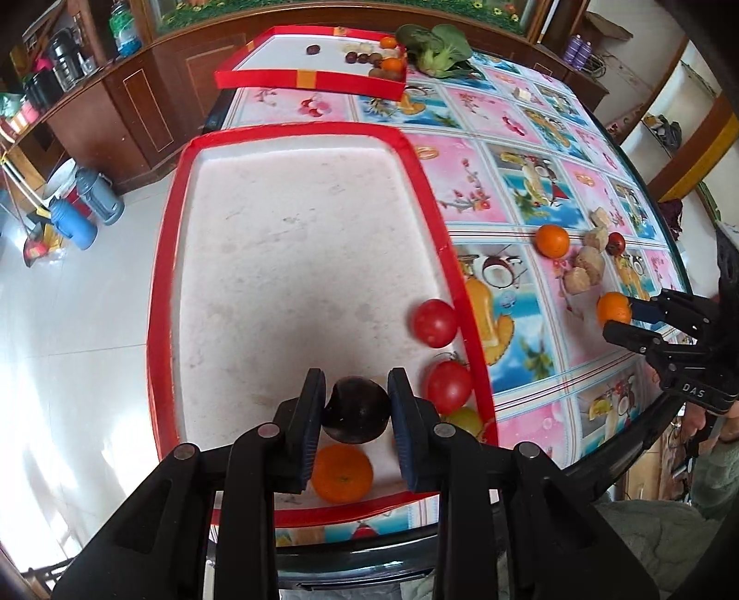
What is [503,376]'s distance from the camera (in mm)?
191

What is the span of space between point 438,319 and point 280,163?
0.631 ft

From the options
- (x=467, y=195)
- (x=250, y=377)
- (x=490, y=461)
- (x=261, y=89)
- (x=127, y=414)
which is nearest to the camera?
(x=490, y=461)

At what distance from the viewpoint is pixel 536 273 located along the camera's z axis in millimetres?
226

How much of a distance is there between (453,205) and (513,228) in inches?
2.61

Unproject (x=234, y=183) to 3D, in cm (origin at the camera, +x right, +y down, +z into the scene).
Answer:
(-10.5, -10.4, 21.7)

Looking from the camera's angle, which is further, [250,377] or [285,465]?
[250,377]

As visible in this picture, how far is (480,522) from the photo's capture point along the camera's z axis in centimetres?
4.3

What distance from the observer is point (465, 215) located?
0.789 feet

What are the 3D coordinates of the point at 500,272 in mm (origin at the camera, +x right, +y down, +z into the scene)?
(125, -27, 223)

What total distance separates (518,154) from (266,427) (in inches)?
15.36

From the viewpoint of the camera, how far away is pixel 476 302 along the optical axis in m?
0.21

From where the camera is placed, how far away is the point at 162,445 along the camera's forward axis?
0.395 feet

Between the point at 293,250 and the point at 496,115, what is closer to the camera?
the point at 293,250

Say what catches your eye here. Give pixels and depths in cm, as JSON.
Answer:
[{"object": "green fruit", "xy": [464, 419], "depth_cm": 15.8}, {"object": "dark round fruit", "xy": [354, 411], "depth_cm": 10.1}, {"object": "red-rimmed white tray", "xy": [296, 258], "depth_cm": 20.0}]

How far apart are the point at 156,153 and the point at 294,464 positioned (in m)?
1.58

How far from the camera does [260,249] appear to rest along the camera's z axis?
0.20m

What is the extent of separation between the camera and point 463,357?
0.18 metres
